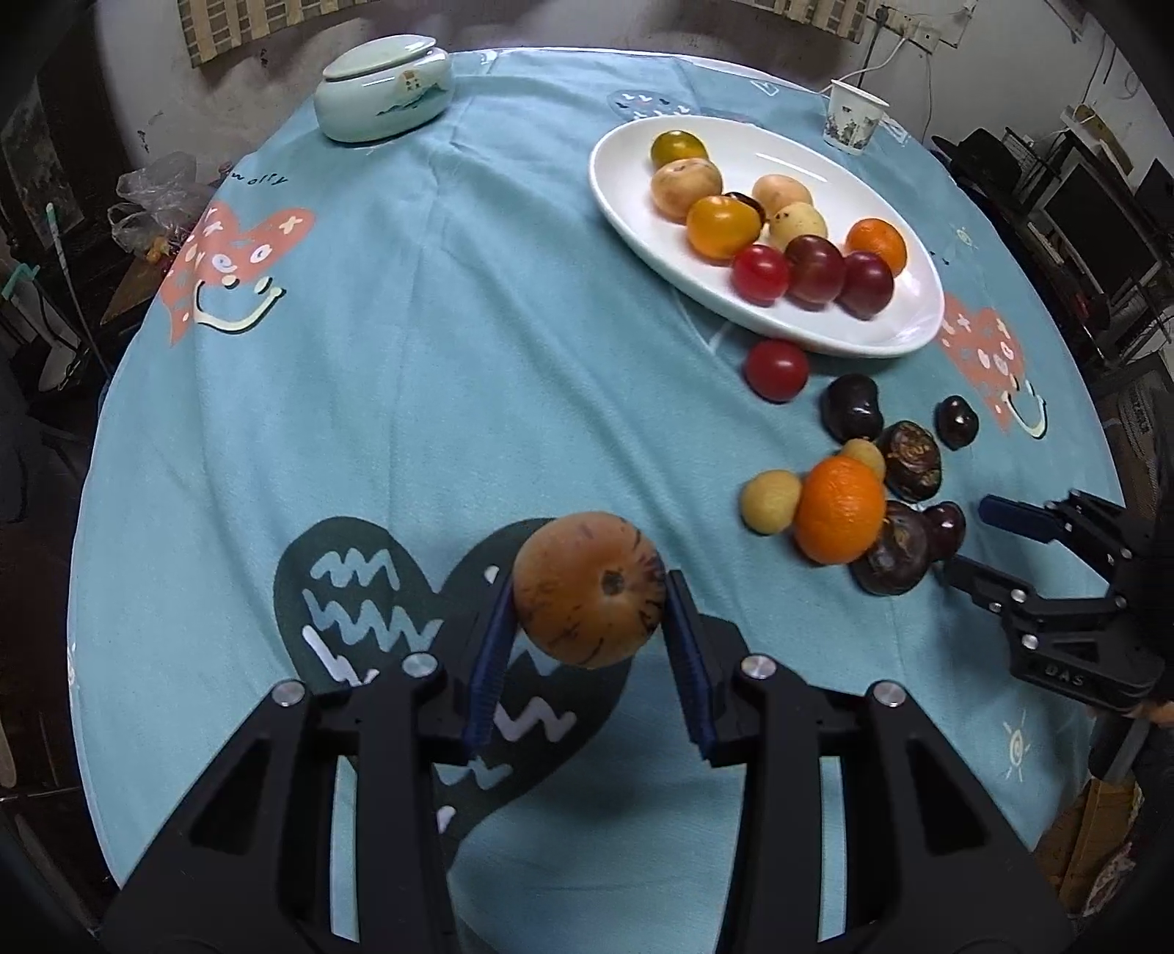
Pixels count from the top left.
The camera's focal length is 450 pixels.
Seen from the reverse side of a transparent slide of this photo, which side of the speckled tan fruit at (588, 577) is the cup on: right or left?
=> Left
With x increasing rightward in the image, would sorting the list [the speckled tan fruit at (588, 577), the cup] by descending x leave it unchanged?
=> No
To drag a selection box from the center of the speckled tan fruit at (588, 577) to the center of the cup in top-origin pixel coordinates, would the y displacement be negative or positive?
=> Negative
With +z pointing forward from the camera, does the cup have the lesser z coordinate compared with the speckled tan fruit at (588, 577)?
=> No
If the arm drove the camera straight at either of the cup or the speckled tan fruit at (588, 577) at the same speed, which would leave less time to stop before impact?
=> The speckled tan fruit
